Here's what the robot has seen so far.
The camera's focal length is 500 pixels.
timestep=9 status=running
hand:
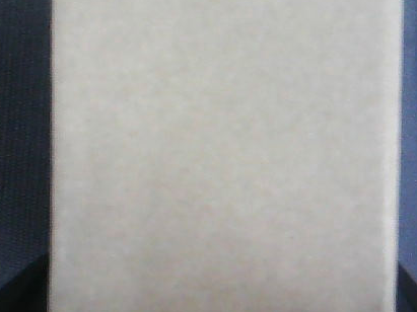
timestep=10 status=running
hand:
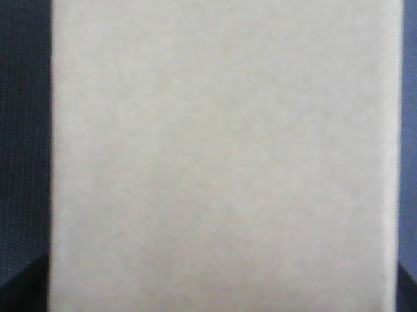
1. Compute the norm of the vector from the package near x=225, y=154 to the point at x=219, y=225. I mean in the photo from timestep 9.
The distance is about 0.011 m.
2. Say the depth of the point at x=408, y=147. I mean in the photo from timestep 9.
The camera is 0.288 m from the point at x=408, y=147.
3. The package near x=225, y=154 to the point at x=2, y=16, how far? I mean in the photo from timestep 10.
The distance is about 0.166 m.
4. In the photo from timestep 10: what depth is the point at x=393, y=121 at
The camera is 0.078 m from the point at x=393, y=121.
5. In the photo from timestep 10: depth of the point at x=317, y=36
Close to 0.078 m.
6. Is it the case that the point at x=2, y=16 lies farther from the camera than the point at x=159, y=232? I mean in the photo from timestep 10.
yes
